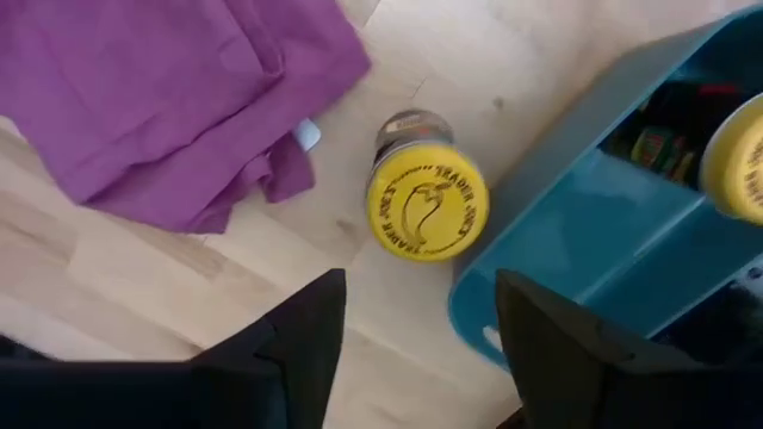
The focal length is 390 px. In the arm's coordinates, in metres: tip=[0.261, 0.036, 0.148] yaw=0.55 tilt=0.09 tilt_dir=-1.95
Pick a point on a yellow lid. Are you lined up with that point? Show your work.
Yellow lid: at (426, 199)
Spot straight below the gripper: (420, 216)
Offset right in the picture ≈ 0.001 m
Offset up in the picture ≈ 0.006 m
Picture right, in the arm's axes = (cos(yaw), sin(yaw)) = (cos(0.55), sin(0.55)) = (0.853, 0.523)
Picture up, in the arm's axes = (-sin(yaw), cos(yaw)) = (-0.523, 0.853)
Move = offset right · picture right + offset up · picture up = 0.001 · (0.853, 0.523) + 0.006 · (-0.523, 0.853) = (-0.002, 0.006) m
Target = tip + move = (0.261, 0.036) + (-0.002, 0.006) = (0.259, 0.042) m
Length of the move = √((-0.002)² + 0.006²) = 0.006 m
Lined up (within 0.02 m)? 0.006 < 0.02, so yes
